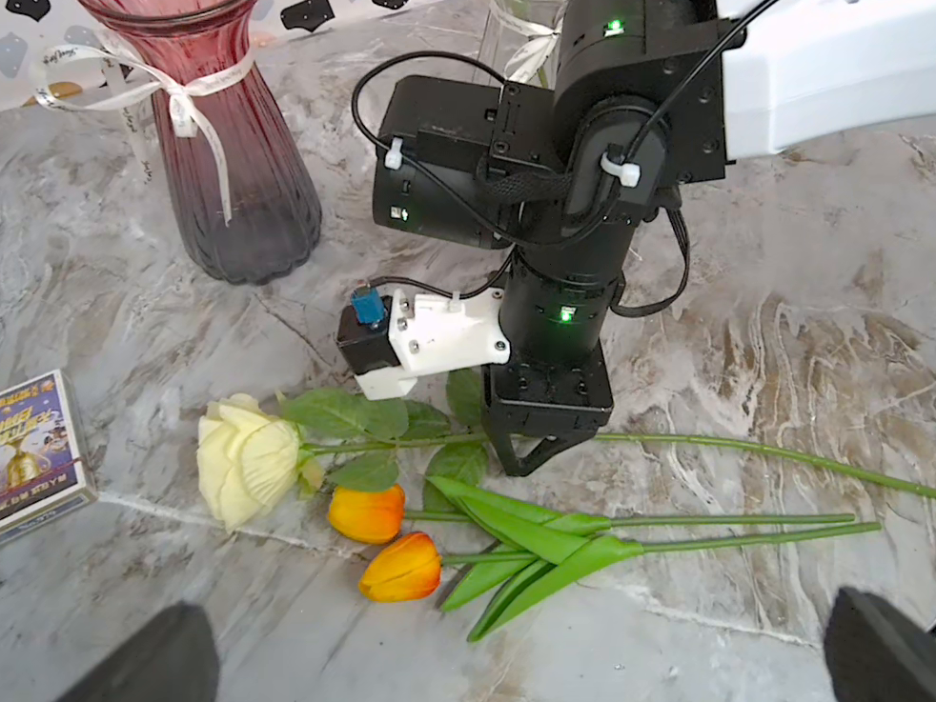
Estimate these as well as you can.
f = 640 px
Q1. what depth is the orange tulip located at (x=402, y=575) at
I need it in inches. Leave out the unit.
A1. 13.9

Q2. The orange tulip located at (x=402, y=575), relative to the gripper: left side or right side?
A2. left

